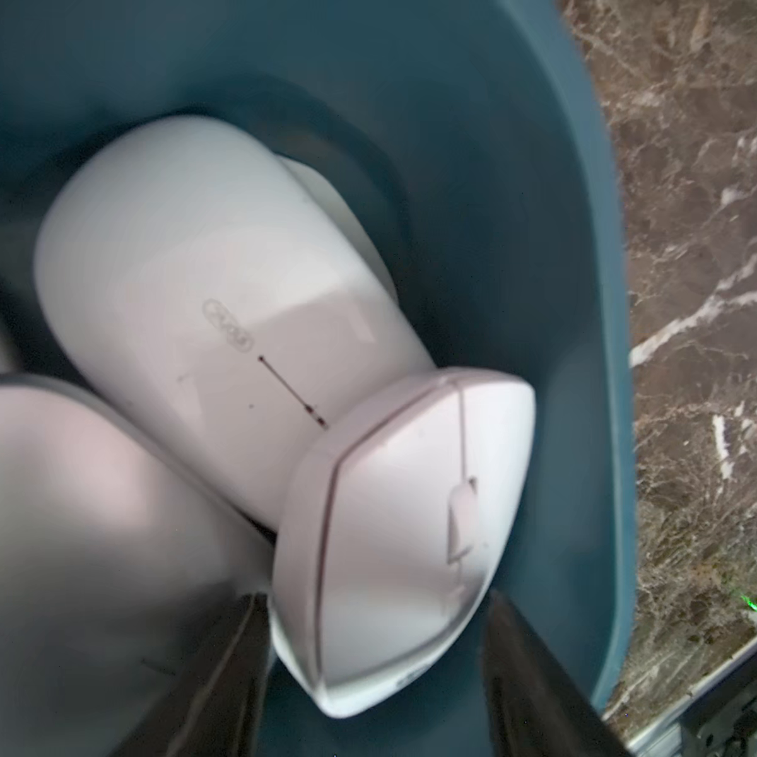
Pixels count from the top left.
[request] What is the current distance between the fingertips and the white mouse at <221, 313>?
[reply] I'd put it at 7.0 centimetres.
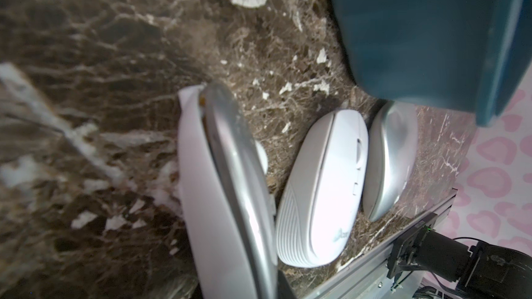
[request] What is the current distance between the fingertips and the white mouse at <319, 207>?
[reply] I'd put it at 5.2 centimetres.
